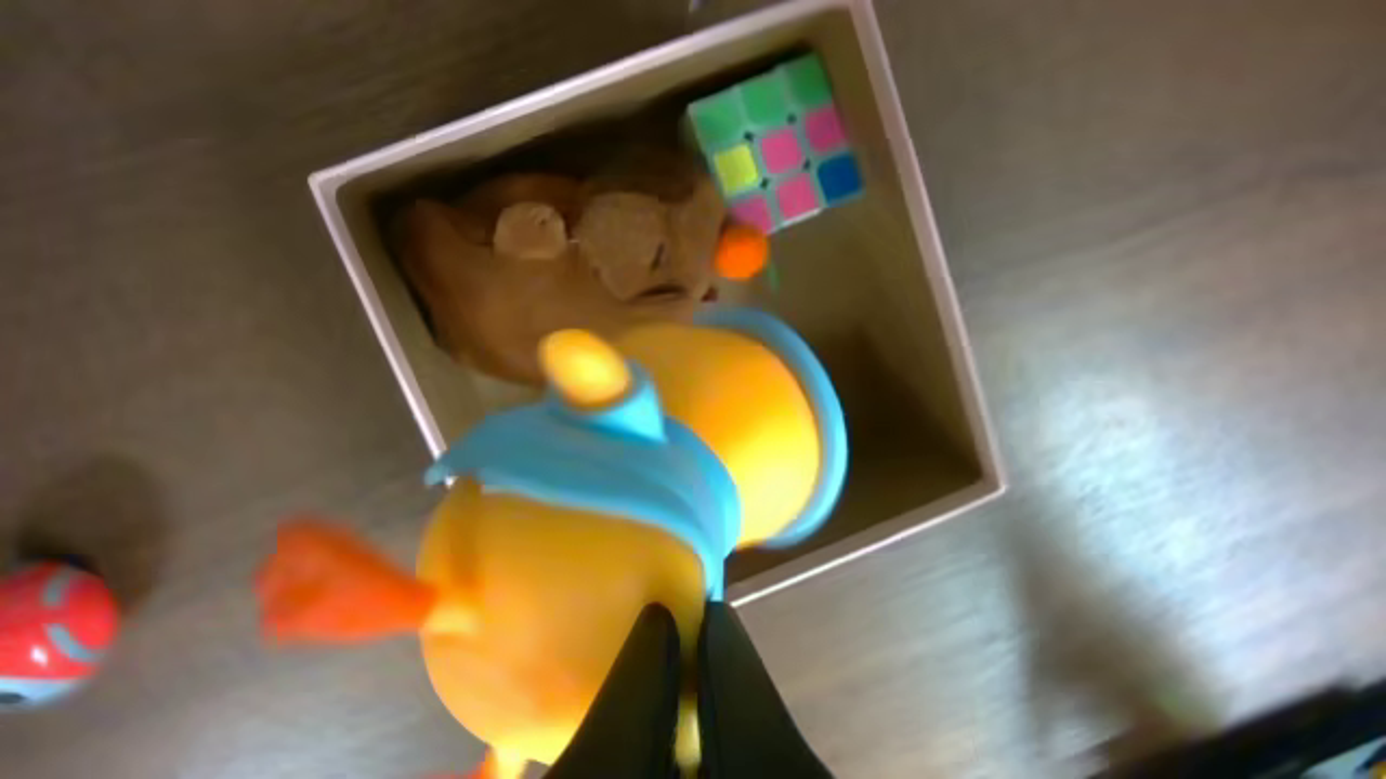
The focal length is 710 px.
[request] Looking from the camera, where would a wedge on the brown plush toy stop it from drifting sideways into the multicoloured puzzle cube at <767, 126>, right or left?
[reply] Right
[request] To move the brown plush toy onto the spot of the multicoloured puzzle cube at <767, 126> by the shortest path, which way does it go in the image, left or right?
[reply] Right
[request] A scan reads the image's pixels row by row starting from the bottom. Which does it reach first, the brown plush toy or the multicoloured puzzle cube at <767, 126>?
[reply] The brown plush toy
